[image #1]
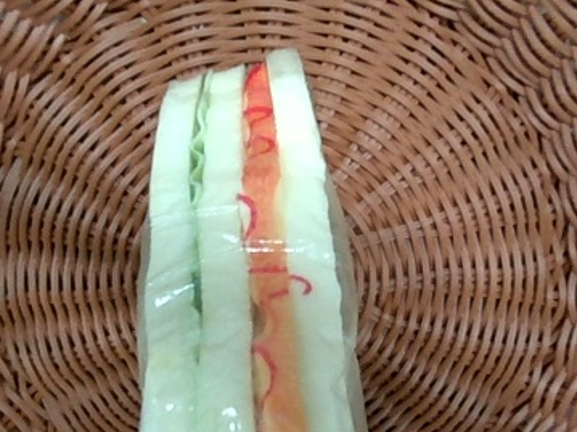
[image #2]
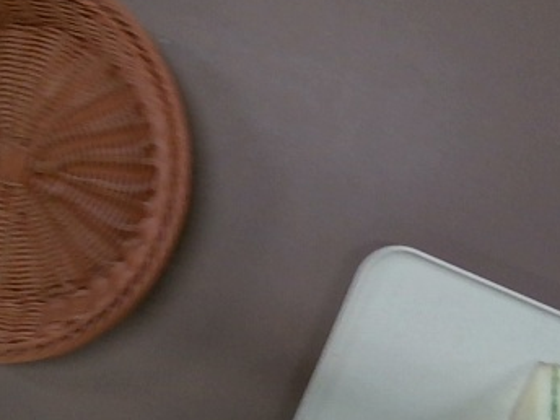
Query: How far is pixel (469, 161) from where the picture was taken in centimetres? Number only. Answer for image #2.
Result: 48
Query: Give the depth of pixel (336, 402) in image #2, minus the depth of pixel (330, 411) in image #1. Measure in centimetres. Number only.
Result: 36
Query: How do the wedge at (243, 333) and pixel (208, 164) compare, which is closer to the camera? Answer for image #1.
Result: wedge at (243, 333)
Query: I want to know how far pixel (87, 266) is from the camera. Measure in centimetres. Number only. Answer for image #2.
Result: 50
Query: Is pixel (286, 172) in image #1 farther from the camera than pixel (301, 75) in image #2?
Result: No.
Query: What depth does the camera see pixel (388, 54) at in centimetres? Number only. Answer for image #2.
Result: 49
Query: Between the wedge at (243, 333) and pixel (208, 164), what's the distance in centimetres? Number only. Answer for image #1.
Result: 5
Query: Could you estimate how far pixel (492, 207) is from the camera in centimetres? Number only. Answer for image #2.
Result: 48
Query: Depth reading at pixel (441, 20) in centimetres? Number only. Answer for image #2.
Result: 49
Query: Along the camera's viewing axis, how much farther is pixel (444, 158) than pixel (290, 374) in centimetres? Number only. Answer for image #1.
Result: 8
